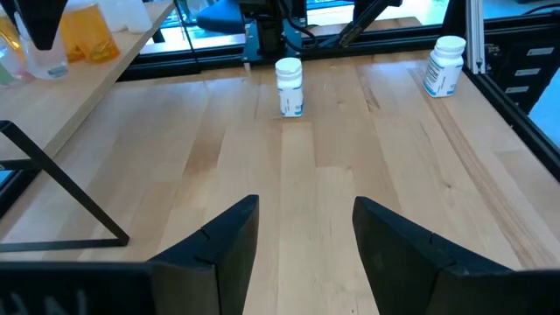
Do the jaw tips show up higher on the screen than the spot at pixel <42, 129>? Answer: no
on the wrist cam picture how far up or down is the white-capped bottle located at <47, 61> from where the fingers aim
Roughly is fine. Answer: up: 0.05 m
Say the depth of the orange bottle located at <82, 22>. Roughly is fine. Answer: about 0.31 m
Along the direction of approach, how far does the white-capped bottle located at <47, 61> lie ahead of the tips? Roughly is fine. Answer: about 0.23 m
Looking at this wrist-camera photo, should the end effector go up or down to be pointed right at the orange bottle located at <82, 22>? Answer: up
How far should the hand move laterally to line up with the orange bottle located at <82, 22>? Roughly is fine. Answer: left: 0.24 m
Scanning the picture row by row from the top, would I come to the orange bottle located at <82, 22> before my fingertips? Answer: yes
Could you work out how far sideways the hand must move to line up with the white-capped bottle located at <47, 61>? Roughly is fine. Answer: left: 0.27 m
